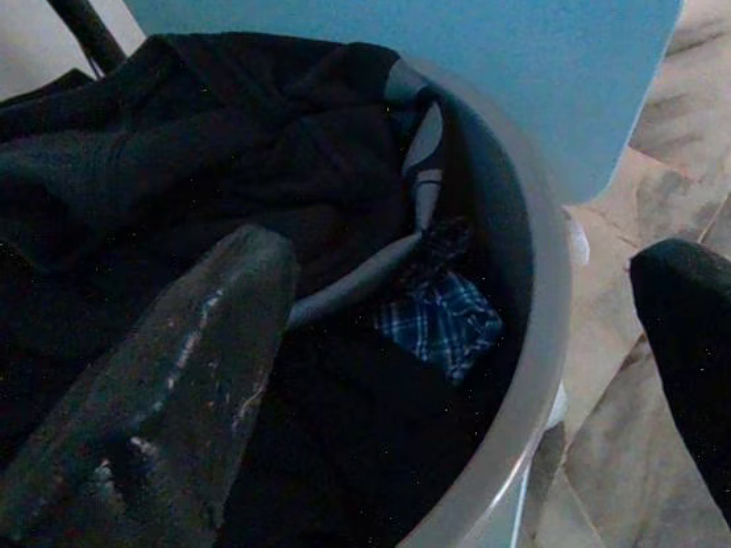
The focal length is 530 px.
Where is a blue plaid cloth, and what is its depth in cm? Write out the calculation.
Position in the image: (443, 320)
Opposite edges: (409, 293), (479, 355)
Size in pixels = √((479 - 409)² + (355 - 293)²) = 94 px
Actual size ≈ 4.8 cm
Distance = focal length · actual size / size in pixels = 530 · 4.8 / 94 = 27.1 cm
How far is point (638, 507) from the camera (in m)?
0.665
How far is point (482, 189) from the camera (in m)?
0.271
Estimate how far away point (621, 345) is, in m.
0.781
